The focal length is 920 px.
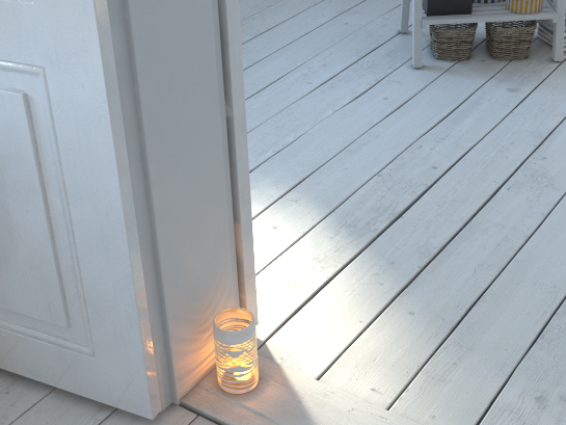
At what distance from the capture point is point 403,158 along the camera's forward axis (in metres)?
2.84

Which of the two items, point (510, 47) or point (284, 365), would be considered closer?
point (284, 365)

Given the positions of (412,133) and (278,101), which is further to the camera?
(278,101)

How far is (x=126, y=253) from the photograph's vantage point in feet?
5.45

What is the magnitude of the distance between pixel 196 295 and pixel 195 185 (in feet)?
0.81

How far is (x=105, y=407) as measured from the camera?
1934mm

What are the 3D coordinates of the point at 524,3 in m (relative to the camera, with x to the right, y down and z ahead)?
(0.88, -0.76, 3.37)

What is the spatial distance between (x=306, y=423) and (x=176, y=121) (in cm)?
66

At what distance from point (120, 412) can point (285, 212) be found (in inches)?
33.9

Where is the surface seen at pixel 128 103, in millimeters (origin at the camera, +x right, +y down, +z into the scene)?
(-266, -188, 1571)

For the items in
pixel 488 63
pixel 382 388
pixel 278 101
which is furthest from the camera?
pixel 488 63

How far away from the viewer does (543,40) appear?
3.63m

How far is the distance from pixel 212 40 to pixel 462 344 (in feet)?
2.94

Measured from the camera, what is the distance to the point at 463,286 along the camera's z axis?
7.43ft

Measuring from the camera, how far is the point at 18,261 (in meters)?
1.81

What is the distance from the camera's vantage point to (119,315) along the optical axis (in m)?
1.75

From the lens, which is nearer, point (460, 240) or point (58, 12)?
point (58, 12)

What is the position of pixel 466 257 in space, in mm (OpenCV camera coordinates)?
(469, 114, 2378)

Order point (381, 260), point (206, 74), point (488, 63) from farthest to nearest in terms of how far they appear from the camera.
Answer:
point (488, 63), point (381, 260), point (206, 74)

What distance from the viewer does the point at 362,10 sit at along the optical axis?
403 cm

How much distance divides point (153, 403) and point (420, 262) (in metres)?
0.83

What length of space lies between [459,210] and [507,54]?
1127 mm

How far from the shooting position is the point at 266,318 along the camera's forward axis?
218cm
